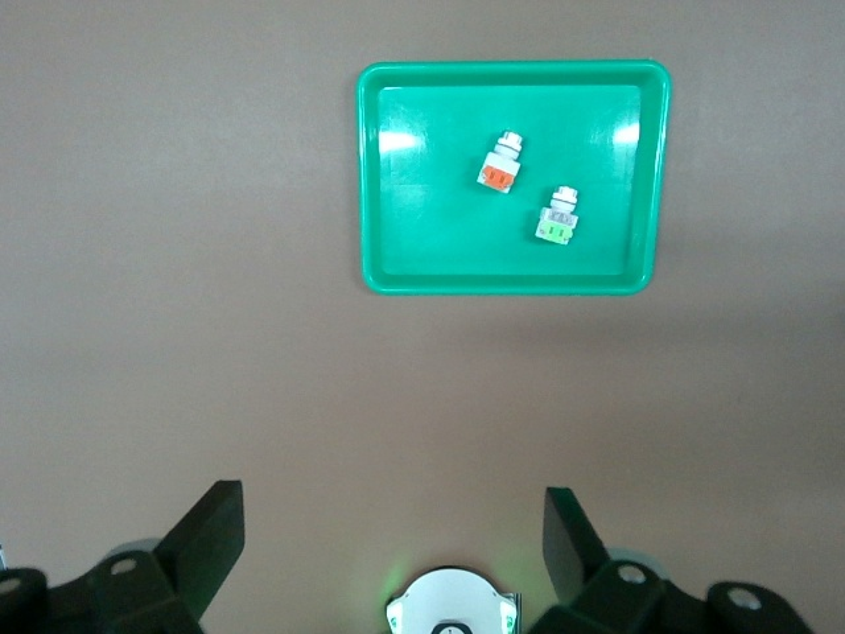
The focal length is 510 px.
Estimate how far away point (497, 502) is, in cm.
70.3
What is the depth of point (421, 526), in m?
0.716
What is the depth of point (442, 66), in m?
0.540
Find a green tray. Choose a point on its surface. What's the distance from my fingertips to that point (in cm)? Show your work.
Where the fingertips would meet: at (394, 516), depth: about 16.4 cm
Green tray: at (376, 173), depth: about 58.9 cm
Ahead = object depth - fingertip depth = 58.9 - 16.4 = 42.5 cm
Right of the fingertips: about -4.7 cm
Down from the fingertips: about -23.4 cm
Straight-line distance = sqrt(ahead^2 + right^2 + down^2) = sqrt(42.5^2 + (-4.7)^2 + (-23.4)^2) = 48.7 cm
